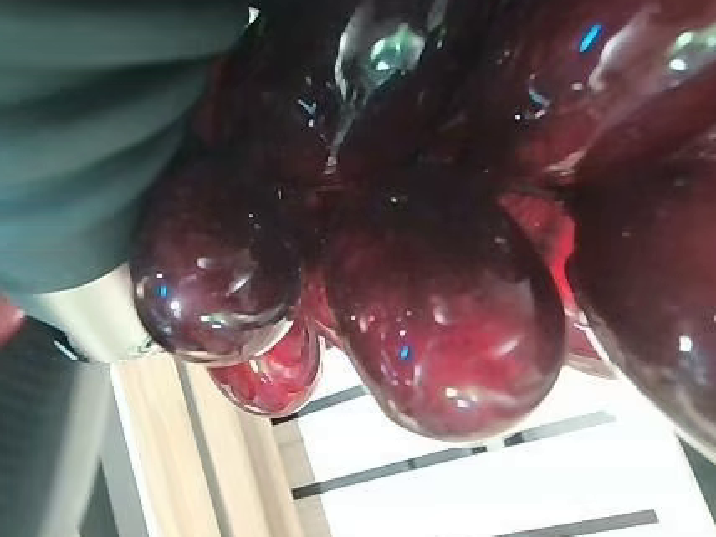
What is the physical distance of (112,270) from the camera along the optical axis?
0.066 meters

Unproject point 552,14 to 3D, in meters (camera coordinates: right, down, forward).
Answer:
(0.022, -0.028, 0.062)

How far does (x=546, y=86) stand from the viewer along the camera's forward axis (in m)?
0.064

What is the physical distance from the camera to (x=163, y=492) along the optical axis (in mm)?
400

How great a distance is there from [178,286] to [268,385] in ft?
0.140

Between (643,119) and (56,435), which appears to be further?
(56,435)

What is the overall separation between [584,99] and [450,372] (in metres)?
0.034

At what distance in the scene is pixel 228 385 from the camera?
10.5 centimetres

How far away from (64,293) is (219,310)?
20 millimetres

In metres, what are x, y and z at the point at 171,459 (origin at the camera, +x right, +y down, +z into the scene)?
(-0.151, 0.154, 0.420)

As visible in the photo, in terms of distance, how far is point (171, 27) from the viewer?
0.174 ft

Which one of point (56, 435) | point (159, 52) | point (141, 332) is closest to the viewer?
point (159, 52)

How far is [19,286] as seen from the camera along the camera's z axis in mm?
65

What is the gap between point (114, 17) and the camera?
49mm

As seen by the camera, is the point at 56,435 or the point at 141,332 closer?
the point at 141,332

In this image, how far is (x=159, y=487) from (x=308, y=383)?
360 mm

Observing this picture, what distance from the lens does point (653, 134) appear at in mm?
62

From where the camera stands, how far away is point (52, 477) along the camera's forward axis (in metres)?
0.124

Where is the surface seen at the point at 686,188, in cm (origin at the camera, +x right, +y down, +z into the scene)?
(3.7, -0.9, 6.1)

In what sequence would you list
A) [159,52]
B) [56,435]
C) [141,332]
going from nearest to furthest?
[159,52]
[141,332]
[56,435]

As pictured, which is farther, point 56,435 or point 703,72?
point 56,435

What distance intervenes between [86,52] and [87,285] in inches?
1.13
